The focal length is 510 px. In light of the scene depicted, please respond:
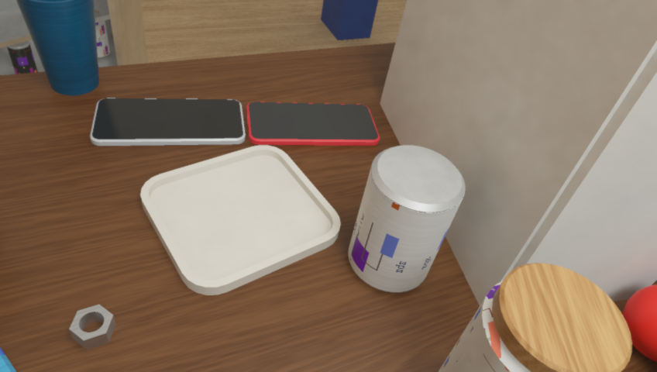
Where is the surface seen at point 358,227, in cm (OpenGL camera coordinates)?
(2.5, -3.4, -42.2)

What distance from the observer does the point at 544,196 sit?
0.35m

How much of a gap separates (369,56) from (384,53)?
29 mm

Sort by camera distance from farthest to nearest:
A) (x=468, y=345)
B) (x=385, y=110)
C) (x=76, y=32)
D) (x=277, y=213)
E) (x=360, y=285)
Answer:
(x=385, y=110) → (x=76, y=32) → (x=277, y=213) → (x=360, y=285) → (x=468, y=345)

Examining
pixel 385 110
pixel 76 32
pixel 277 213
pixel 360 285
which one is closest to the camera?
pixel 360 285

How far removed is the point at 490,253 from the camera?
422 mm

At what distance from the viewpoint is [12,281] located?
1.293 feet

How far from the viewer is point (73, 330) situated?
1.178 feet

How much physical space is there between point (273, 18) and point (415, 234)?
8.152ft

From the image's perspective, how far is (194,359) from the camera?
37.1cm

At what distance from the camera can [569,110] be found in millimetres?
326

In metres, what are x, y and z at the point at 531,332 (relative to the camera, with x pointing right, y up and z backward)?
(0.105, -0.076, -0.262)

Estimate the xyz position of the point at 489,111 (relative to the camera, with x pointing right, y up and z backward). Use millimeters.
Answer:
(131, 60, -413)

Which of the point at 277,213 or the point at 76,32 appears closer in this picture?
the point at 277,213

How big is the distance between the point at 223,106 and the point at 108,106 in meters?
0.12

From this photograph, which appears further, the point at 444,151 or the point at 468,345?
the point at 444,151

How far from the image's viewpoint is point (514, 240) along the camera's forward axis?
38.9 centimetres

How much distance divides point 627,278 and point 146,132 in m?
0.48

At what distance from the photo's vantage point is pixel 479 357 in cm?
28.9

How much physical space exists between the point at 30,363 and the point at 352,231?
0.906 feet

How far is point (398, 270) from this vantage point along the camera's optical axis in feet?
1.36

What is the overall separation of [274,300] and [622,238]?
0.28 meters

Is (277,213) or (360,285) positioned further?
(277,213)
